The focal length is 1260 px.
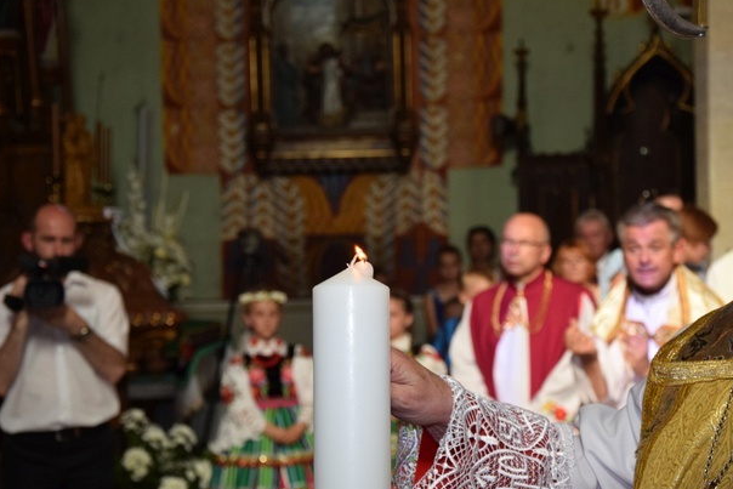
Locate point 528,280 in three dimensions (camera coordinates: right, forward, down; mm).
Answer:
(804, 6245, 181)

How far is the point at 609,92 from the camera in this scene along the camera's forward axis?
11198mm

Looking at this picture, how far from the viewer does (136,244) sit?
32.4 feet

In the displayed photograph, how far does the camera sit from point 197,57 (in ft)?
38.3

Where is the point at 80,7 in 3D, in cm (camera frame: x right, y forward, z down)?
(-259, 1142, -215)

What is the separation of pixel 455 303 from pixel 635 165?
2.90m

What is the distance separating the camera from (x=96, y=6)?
37.5 feet

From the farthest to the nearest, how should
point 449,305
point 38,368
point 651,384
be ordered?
point 449,305 → point 38,368 → point 651,384

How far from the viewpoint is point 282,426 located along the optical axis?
6.78m

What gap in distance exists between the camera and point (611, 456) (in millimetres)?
2038

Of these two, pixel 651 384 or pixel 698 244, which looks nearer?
pixel 651 384

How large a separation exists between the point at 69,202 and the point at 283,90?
123 inches

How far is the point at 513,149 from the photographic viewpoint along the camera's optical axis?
37.7ft

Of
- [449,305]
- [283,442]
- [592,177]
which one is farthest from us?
[592,177]

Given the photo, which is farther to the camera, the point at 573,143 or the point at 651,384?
the point at 573,143

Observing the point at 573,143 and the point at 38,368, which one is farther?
the point at 573,143

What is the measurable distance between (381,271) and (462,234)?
4.28 feet

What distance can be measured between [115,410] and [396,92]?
6.30 metres

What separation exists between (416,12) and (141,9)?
2535 mm

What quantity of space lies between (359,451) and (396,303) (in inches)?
233

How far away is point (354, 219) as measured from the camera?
11646 millimetres

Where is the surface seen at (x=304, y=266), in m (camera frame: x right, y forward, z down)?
(-0.58, 11.63, 0.20)

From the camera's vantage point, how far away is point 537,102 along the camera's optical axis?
11.5 metres
